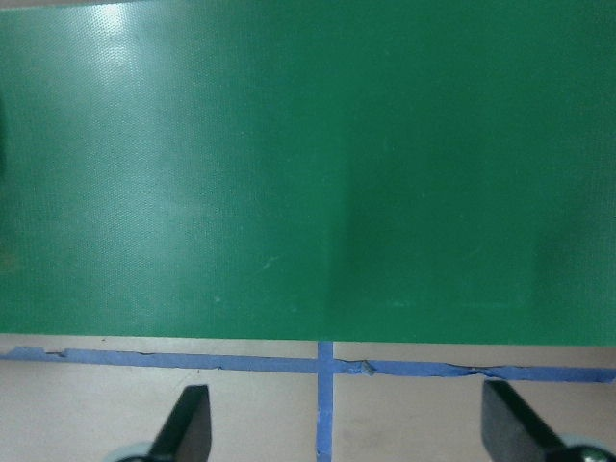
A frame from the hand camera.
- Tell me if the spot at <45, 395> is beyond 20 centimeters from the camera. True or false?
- True
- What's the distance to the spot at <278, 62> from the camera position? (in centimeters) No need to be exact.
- That's 19 centimeters.
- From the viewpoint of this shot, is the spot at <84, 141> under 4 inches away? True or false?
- False
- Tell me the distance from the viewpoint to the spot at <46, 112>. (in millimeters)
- About 200 millimeters.
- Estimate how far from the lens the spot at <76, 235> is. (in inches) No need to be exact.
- Estimated at 8 inches.
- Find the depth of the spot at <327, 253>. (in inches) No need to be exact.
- Roughly 8 inches.
